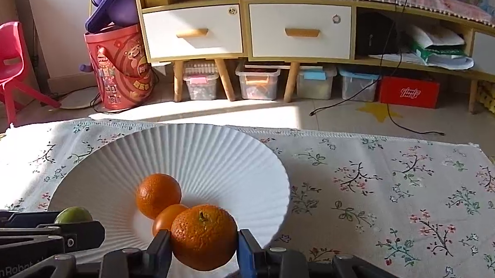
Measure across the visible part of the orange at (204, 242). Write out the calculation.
True size ≈ 2.9 cm
Endpoints: (204, 205), (204, 270)
Apparent size = 270 − 205 = 65 px
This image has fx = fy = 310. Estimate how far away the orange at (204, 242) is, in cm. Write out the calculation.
Distance = focal length × true size ÷ apparent size = 310 × 2.9 ÷ 65 = 13.8 cm
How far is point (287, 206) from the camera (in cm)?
21.7
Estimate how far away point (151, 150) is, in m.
0.325
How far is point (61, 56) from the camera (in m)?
1.508
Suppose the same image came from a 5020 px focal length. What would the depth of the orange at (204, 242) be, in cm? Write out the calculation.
Distance = focal length × true size ÷ apparent size = 5020 × 2.9 ÷ 65 = 224.0 cm
